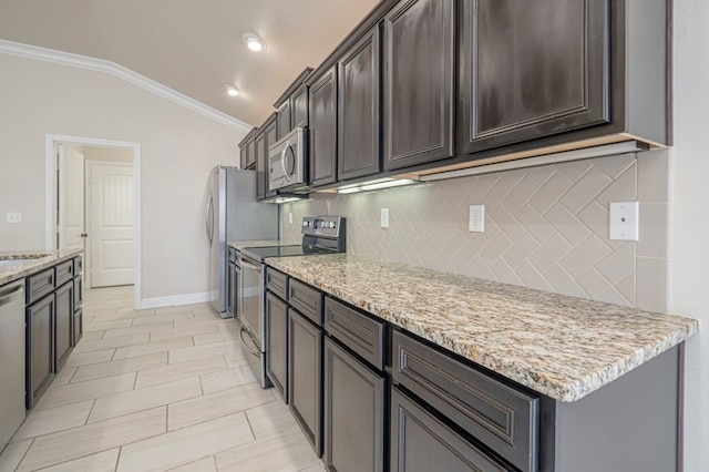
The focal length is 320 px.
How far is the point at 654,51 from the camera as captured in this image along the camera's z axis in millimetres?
836

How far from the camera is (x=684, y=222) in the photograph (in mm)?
876

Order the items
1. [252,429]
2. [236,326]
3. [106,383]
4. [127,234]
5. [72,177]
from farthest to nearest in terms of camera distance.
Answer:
[127,234] > [72,177] > [236,326] > [106,383] > [252,429]

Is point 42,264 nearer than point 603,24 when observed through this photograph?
No

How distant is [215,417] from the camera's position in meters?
1.92

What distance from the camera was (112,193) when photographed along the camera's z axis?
551 centimetres

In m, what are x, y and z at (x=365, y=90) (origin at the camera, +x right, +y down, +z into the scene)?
(0.05, -0.74, 1.63)

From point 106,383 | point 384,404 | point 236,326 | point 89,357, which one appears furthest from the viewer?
point 236,326

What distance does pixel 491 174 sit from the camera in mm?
1361

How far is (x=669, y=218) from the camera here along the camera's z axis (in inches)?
35.2

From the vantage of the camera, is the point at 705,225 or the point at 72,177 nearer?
the point at 705,225

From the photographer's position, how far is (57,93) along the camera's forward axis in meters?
3.64

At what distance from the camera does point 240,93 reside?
3652 mm

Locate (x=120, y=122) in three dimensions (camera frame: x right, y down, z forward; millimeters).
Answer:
(-2874, -1393, 3967)

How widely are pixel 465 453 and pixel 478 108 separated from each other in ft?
3.18

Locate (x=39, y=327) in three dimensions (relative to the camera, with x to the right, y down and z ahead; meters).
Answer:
(-1.87, 0.54, 1.92)

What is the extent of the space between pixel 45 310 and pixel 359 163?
2.16 metres

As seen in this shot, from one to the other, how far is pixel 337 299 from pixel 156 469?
1.21 m

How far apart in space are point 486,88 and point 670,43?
48 centimetres

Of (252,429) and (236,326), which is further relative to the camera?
(236,326)

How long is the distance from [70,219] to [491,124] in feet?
18.5

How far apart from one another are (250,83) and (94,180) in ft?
12.7

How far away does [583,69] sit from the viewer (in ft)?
2.55
